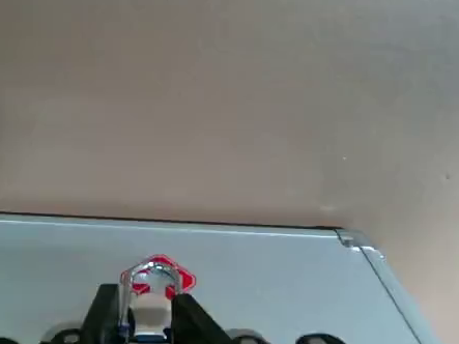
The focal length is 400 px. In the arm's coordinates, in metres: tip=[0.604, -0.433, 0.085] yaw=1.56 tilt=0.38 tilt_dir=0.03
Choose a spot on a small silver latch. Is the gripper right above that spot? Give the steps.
Small silver latch: pixel (148, 332)
Going straight down, the gripper lands at: (151, 307)
Gap right in the picture ~ -0.001 m
Gap up in the picture ~ -0.004 m
Picture right, in the arm's axes = (cos(yaw), sin(yaw)) = (cos(1.56), sin(1.56)) = (0.011, 1.000)
Picture up, in the arm's axes = (-sin(yaw), cos(yaw)) = (-1.000, 0.011)
Move = gap right * picture right + gap up * picture up = -0.001 * (0.011, 1.000) + (-0.004) * (-1.000, 0.011) = (0.004, -0.001) m
Goal = tip + move = (0.604, -0.433) + (0.004, -0.001) = (0.608, -0.434) m
Length of the move = sqrt(0.004**2 + (-0.001)**2) = 0.004 m
Lined up (within 0.02 m)? 0.004 < 0.02, so yes
